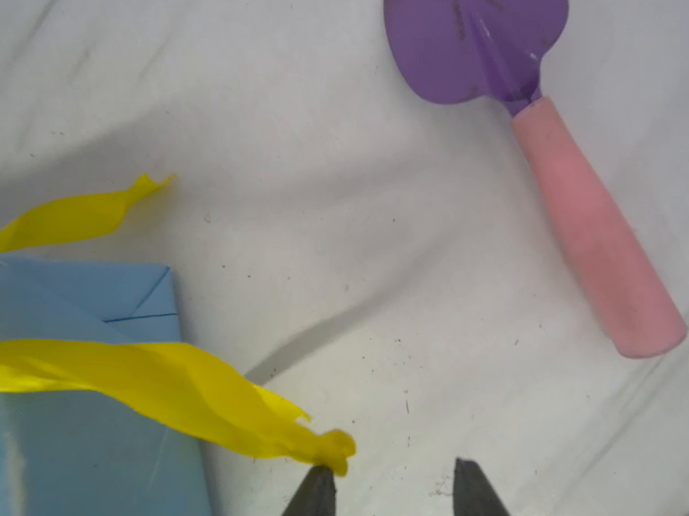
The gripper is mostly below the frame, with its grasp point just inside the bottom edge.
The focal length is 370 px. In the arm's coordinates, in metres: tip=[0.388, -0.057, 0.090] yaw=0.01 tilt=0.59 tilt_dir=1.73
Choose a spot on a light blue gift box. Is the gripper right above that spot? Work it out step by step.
Light blue gift box: pixel (37, 499)
Going straight down, the gripper lands at: (408, 413)
Offset right in the picture ≈ -0.102 m
Offset up in the picture ≈ -0.009 m
Picture right, in the arm's axes = (cos(yaw), sin(yaw)) = (cos(0.01), sin(0.01)) = (1.000, 0.010)
Picture up, in the arm's axes = (-sin(yaw), cos(yaw)) = (-0.010, 1.000)
Move = offset right × picture right + offset up × picture up = -0.102 × (1.000, 0.010) + (-0.009) × (-0.010, 1.000) = (-0.102, -0.010) m
Target = tip + move = (0.388, -0.057) + (-0.102, -0.010) = (0.286, -0.067) m
Length of the move = √((-0.102)² + (-0.010)²) = 0.102 m
Lined up (within 0.02 m)? 0.102 ≥ 0.02, so no
